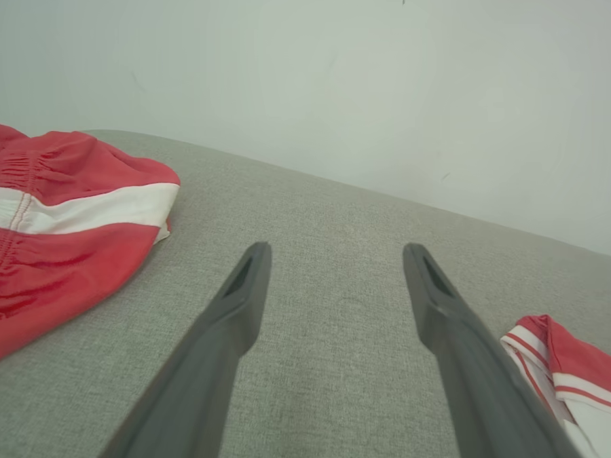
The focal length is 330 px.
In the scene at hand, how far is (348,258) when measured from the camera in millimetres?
286

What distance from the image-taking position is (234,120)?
595 millimetres

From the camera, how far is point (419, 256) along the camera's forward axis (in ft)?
0.318

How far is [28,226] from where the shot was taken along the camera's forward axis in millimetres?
203

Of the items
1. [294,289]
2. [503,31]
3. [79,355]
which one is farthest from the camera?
[503,31]

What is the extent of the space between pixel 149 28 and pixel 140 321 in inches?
20.58

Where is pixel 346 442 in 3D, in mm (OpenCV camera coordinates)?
(22, 113, 167)

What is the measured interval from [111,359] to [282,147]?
19.33 inches

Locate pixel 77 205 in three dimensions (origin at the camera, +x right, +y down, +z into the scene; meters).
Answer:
(-0.149, -0.015, 0.220)

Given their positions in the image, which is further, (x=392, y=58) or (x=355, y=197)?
(x=392, y=58)

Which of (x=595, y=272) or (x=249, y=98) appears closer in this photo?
(x=595, y=272)

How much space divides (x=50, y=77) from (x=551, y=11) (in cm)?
82.6

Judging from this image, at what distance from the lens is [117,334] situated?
0.190m

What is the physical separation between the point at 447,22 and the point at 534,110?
0.218 metres

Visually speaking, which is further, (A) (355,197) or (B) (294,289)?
(A) (355,197)

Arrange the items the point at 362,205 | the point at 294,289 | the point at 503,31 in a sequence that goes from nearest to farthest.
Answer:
1. the point at 294,289
2. the point at 362,205
3. the point at 503,31

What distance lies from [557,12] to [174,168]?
0.606m

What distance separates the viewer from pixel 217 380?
0.222 feet

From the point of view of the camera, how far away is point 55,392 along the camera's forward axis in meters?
0.161

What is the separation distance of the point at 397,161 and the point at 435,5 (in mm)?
247

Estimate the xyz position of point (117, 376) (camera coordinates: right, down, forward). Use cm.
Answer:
(-9.8, 7.7, 17.2)

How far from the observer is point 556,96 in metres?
0.537

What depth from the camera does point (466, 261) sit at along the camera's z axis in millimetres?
328
